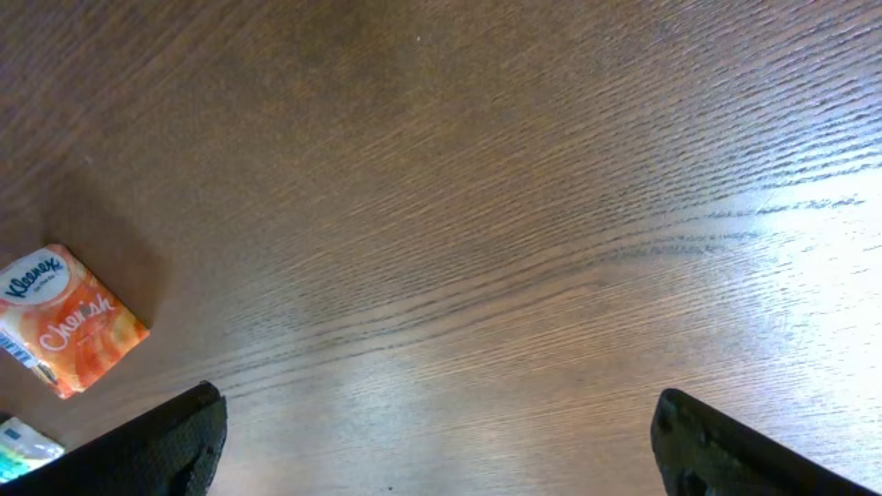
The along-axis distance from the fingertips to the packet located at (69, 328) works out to 13.7 centimetres.
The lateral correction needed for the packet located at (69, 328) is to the left.
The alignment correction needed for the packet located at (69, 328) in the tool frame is 21.1 centimetres left and 7.6 centimetres down.
